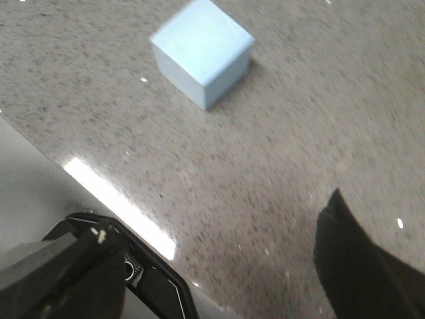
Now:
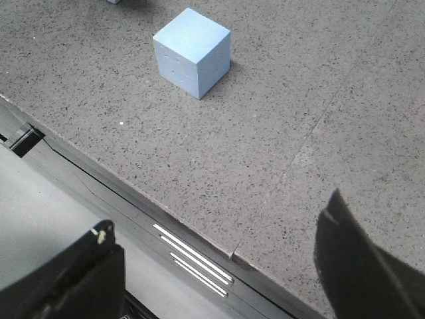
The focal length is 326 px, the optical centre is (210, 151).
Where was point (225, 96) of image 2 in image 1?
[237, 109]
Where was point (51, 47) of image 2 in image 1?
[28, 18]
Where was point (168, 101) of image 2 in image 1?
[167, 110]
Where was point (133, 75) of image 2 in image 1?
[127, 69]
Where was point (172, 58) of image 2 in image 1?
[173, 66]
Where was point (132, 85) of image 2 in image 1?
[125, 83]
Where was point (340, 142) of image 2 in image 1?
[368, 187]
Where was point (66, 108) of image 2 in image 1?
[44, 109]
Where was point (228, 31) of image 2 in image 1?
[249, 37]
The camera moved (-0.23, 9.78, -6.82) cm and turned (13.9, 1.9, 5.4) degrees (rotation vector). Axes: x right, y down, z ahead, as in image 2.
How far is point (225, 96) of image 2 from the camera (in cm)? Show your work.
Match in image 1: (237, 109)
Lens distortion: small
Without the rotation = (237, 109) rotated by (-13.9, -1.9, -5.4) degrees = (226, 187)
Shift in y = 187 - 96 = 91 px
Pixels from centre = 187 - 151 = 36 px
Depth = (focal length × move down - pixels from centre × move ahead) / shift = (326 × 9.78 - 36 × (-6.82)) / 91 = (3188.28 - (-245.52)) / 91 = 3433.8 / 91 = 37.7 cm
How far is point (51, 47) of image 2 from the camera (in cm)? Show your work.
Match in image 1: (28, 18)
Lens distortion: small
Without the rotation = (28, 18) rotated by (-13.9, -1.9, -5.4) degrees = (17, 119)
Shift in y = 119 - 47 = 72 px
Pixels from centre = 119 - 151 = -32 px
Depth = (focal length × move down - pixels from centre × move ahead) / shift = (326 × 9.78 - (-32) × (-6.82)) / 72 = (3188.28 - 218.24) / 72 = 2970.04 / 72 = 41.3 cm
